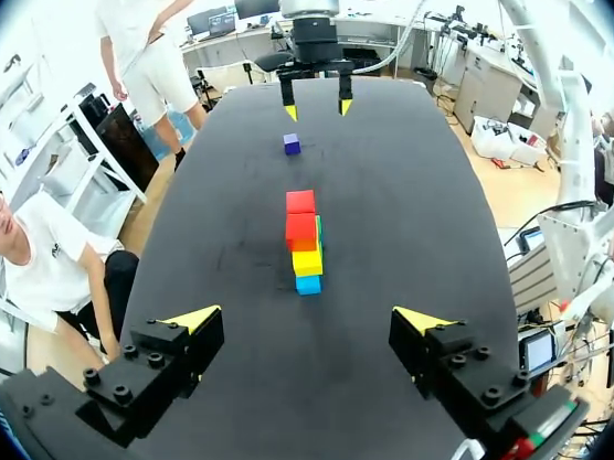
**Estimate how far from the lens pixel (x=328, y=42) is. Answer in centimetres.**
Approximately 26.6cm.

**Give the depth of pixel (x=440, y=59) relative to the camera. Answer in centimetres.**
172.3cm from the camera.

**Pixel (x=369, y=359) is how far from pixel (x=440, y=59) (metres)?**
Approximately 2.876m.

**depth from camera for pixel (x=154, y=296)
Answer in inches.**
Roughly 12.9in.

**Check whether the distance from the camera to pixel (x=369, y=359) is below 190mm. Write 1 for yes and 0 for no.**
0

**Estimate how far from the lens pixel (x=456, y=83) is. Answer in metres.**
Roughly 1.862m from the viewpoint.

